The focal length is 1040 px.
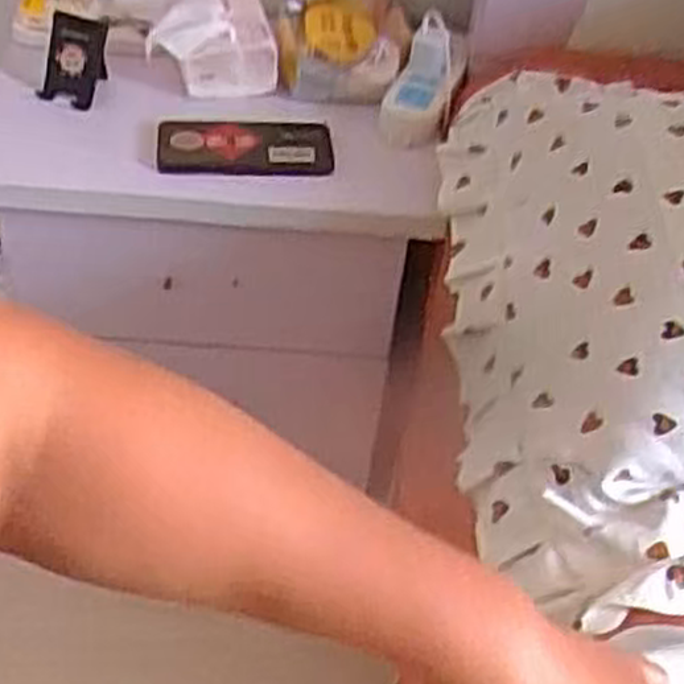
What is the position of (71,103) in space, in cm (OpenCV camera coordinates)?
(-26.1, -23.1, 100.0)

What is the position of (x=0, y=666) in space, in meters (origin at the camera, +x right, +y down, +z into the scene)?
(-0.327, 0.311, 0.976)

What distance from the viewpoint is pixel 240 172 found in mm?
945

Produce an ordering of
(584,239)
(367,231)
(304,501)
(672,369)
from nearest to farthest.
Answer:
(304,501) < (672,369) < (584,239) < (367,231)

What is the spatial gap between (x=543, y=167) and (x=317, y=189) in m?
0.21

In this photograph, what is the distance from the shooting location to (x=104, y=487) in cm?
33.0

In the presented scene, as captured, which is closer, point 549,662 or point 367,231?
point 549,662

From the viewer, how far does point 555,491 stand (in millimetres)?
678

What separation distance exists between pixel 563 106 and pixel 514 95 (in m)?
0.08

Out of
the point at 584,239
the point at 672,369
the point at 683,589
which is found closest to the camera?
the point at 683,589

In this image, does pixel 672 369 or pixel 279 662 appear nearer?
pixel 672 369

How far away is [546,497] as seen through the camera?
678mm

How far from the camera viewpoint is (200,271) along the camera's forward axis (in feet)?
3.23

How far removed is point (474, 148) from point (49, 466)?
64.7cm

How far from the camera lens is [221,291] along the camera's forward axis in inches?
39.41

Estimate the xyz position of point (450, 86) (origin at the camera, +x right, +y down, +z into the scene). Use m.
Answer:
(0.107, -0.251, 1.030)

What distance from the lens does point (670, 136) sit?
0.82 metres

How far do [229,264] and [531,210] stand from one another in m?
0.30

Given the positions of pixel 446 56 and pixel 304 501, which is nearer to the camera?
pixel 304 501

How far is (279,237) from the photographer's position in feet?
3.13

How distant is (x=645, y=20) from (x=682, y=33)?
59 mm

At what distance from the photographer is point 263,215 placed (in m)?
0.93

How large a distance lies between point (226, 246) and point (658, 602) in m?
0.51
